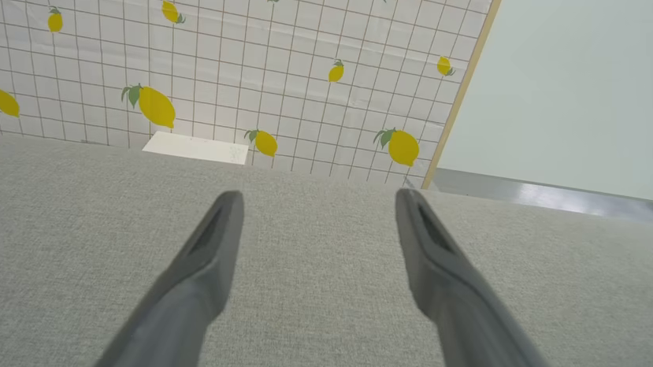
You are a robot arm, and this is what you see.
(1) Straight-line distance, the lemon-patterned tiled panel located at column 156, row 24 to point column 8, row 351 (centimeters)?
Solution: 72.5
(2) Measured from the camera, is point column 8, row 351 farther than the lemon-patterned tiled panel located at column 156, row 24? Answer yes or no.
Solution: no
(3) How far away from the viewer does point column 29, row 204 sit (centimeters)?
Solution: 27.8
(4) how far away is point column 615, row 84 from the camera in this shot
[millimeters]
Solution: 1089
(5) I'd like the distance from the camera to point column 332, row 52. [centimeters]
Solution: 81.4
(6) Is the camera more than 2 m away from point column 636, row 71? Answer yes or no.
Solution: no
